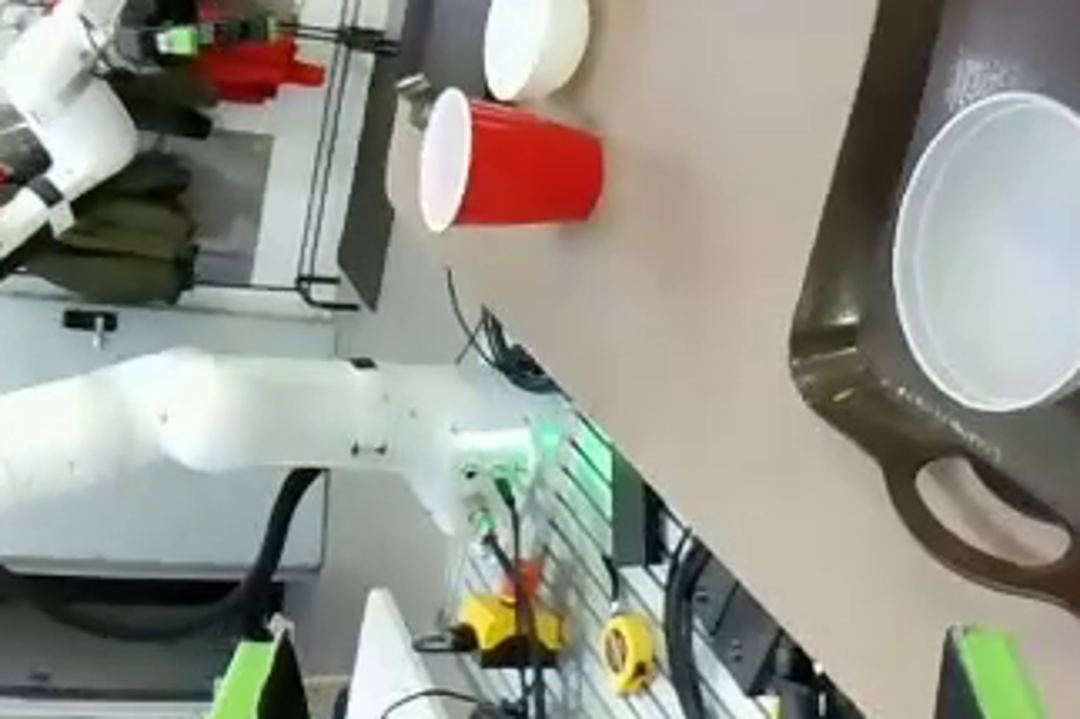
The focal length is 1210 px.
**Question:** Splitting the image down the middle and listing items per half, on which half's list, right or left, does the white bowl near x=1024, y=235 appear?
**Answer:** right

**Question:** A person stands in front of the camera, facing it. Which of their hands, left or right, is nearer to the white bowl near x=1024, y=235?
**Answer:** left

